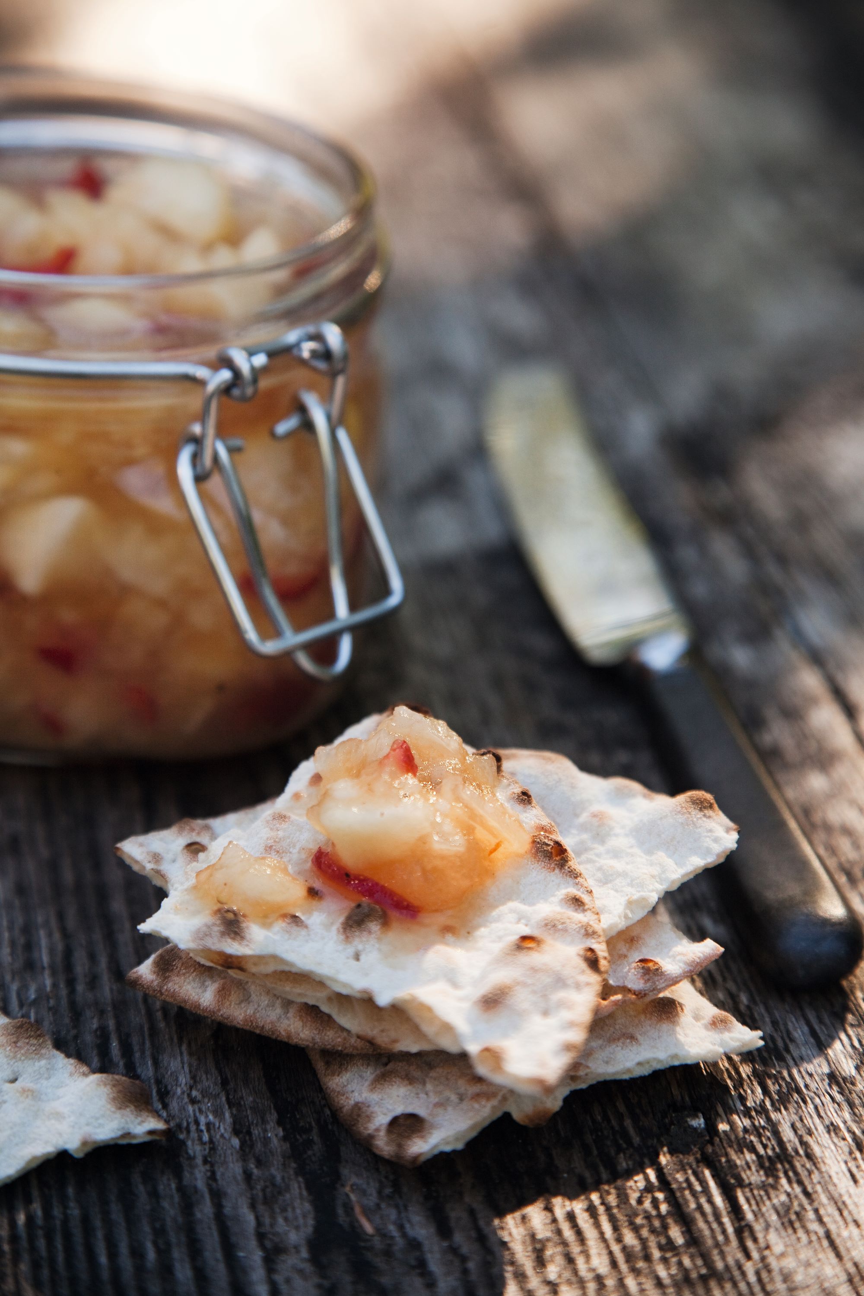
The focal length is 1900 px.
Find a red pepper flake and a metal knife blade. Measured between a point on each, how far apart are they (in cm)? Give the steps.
Red pepper flake: pixel (362, 884), depth ≈ 29.1 cm
Metal knife blade: pixel (574, 520), depth ≈ 41.6 cm
Offset in the image plane ≈ 7.7 cm
Depth offset = 41.6 - 29.1 = 12.5 cm
Straight-line distance = √(offset in the image plane² + depth offset²) = √(7.7² + 12.5²) = 14.7 cm
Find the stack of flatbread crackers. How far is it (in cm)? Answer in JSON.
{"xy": [460, 960], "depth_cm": 28.4}
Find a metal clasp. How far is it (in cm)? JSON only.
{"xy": [331, 452], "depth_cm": 33.9}
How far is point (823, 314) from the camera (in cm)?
54.2
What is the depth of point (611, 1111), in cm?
29.6
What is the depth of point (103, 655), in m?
0.341
